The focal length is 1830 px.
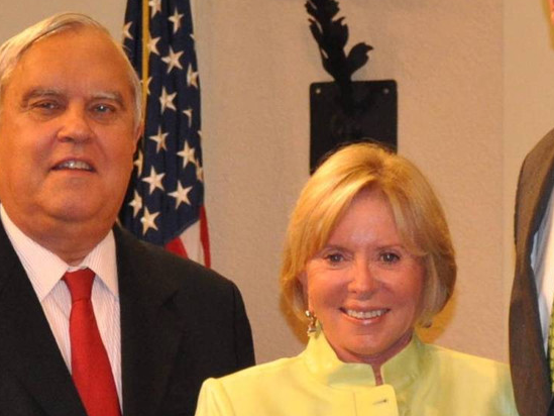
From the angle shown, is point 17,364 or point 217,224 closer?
point 17,364

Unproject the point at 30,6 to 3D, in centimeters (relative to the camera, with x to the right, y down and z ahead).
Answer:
(-77, -63, 581)

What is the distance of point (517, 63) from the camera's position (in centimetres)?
526

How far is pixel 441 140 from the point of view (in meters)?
5.36

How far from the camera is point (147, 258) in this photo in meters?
3.17

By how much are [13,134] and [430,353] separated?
0.78 metres

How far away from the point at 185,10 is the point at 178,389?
2.58 m

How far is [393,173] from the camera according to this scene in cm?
281

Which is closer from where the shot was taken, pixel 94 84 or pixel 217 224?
pixel 94 84

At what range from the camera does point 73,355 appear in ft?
9.86

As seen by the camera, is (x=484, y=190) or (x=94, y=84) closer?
(x=94, y=84)

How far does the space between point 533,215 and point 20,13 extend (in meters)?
3.28

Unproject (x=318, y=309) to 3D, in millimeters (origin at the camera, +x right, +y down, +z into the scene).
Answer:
(64, 157, 2825)

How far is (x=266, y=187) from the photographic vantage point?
5.58m

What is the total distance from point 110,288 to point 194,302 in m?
0.16

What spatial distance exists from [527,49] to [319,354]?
2.58 meters

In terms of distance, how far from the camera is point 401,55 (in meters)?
5.43

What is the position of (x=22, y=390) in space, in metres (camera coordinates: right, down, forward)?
(-0.40, 0.29, 2.90)

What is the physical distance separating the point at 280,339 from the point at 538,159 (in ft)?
8.61

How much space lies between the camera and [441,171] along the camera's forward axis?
5.36 meters

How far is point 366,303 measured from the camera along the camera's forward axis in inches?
109
